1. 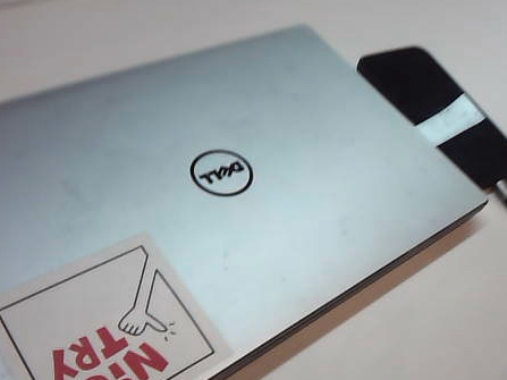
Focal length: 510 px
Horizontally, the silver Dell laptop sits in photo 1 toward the left.
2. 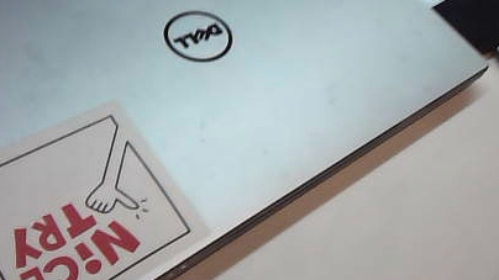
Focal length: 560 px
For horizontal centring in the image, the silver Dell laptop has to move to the right.
